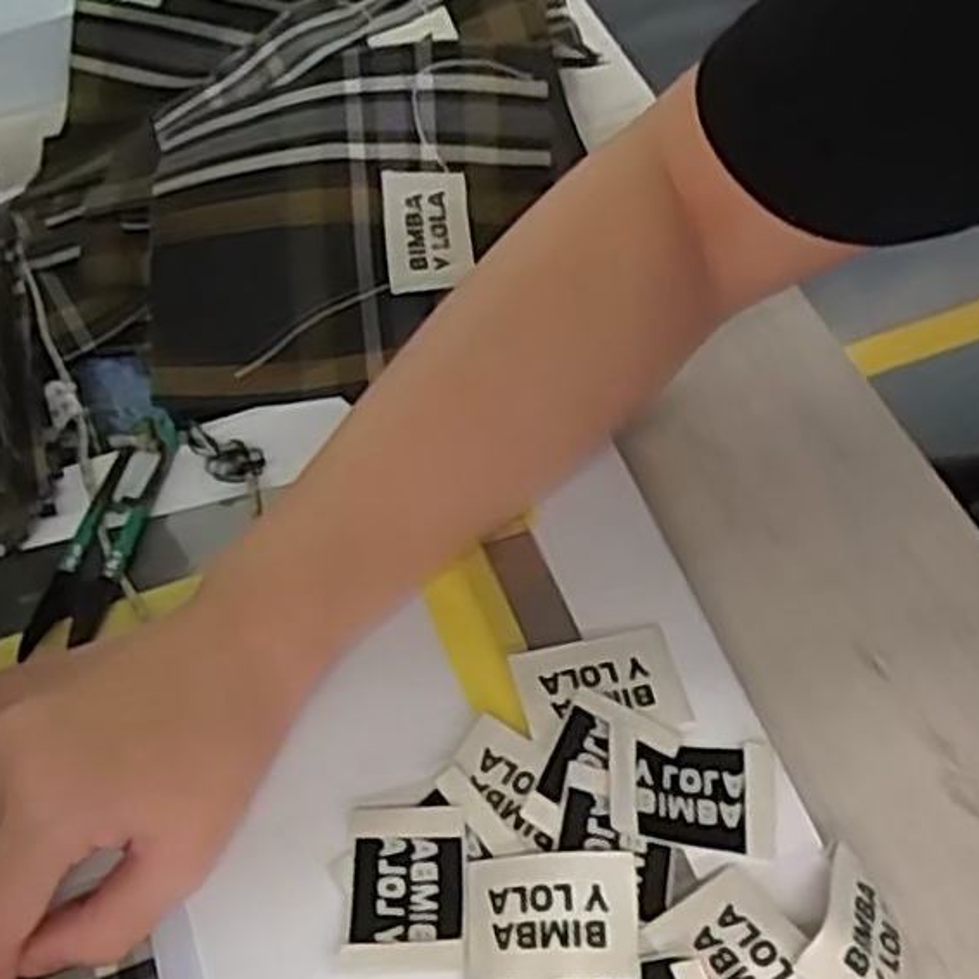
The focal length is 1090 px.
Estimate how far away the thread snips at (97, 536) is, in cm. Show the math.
Opposite edges: (156, 410), (25, 662)
Real size ≈ 9.9 cm
Apparent size = √((156 − 25)² + (662 − 410)²) = 284 px
Depth = focal length × real size / apparent size = 1090 × 9.9 / 284 = 38.0 cm
